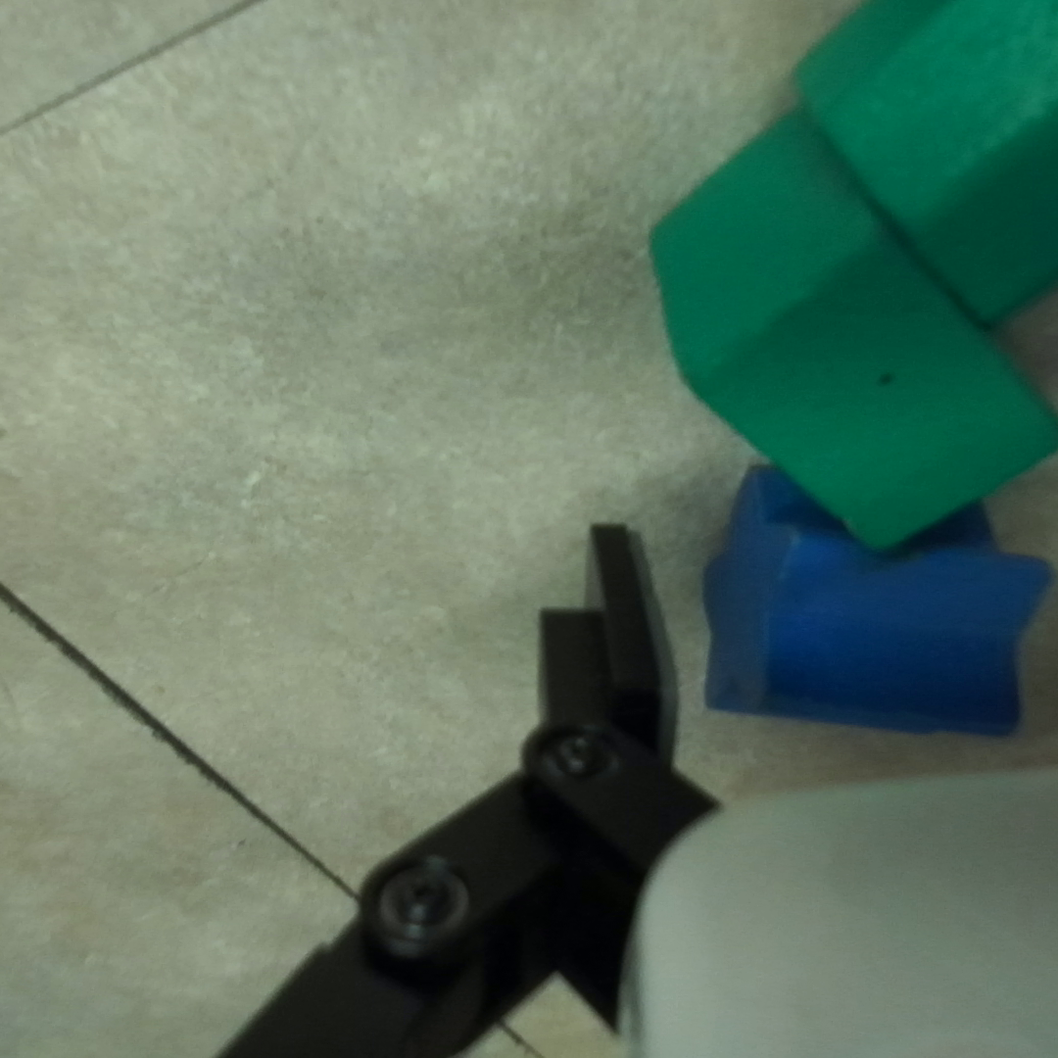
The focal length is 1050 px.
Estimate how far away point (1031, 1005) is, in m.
0.06
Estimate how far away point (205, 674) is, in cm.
21.4
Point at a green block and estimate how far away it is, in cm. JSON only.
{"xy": [836, 354], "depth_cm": 11.4}
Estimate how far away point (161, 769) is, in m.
0.24
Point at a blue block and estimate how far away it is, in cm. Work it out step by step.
Location: (868, 637)
Opposite edges: (705, 580), (1019, 639)
Size in pixels = sqrt((1019 - 705)^2 + (639 - 580)^2) = 319 px
Real size ≈ 4.9 cm
Depth = focal length * real size / size in pixels = 1050 * 4.9 / 319 = 16.1 cm
